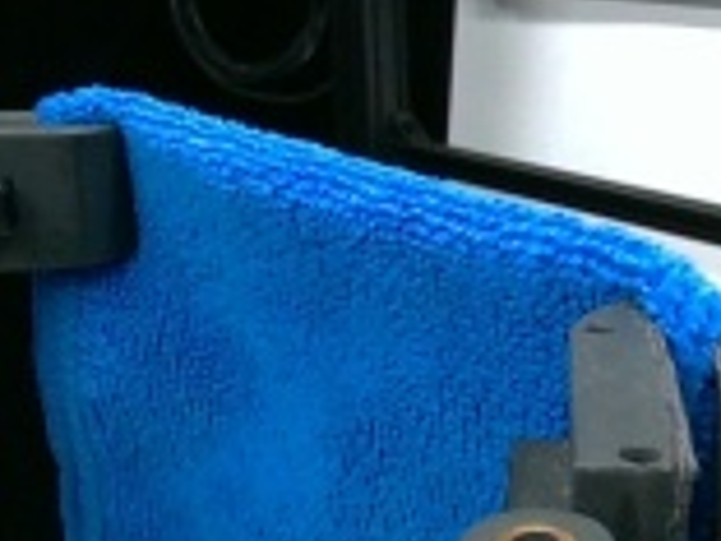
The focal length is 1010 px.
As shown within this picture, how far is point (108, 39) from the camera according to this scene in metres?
1.398

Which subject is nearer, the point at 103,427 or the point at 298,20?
the point at 103,427

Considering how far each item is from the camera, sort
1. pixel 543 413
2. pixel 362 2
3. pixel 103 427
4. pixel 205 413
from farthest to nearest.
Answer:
pixel 362 2 → pixel 103 427 → pixel 205 413 → pixel 543 413

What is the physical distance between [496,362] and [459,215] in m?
0.019

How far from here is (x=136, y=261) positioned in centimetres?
19.6

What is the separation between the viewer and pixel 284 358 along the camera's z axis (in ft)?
0.564

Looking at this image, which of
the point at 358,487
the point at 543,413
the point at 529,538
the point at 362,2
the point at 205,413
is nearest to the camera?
the point at 529,538

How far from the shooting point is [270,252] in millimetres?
170

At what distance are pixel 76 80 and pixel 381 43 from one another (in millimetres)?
389

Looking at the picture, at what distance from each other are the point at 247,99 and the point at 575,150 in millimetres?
499

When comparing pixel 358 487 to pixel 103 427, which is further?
pixel 103 427

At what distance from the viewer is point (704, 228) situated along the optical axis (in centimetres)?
109.3

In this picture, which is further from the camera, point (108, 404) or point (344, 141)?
point (344, 141)

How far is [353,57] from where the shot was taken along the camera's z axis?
1.448 m

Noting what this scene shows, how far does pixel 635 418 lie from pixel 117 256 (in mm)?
133

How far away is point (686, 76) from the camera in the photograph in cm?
138.8

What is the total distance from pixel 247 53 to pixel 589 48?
19.75 inches

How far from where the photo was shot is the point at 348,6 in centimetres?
142.7

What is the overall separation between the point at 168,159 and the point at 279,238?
0.029 meters

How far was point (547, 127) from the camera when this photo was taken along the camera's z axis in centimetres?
161.0

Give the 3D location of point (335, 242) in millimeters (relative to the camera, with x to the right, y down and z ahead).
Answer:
(-3, -4, 152)

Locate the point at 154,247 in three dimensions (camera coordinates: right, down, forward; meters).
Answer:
(-0.035, -0.004, 0.192)

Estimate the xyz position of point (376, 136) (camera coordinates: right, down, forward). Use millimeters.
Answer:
(29, -189, 1463)
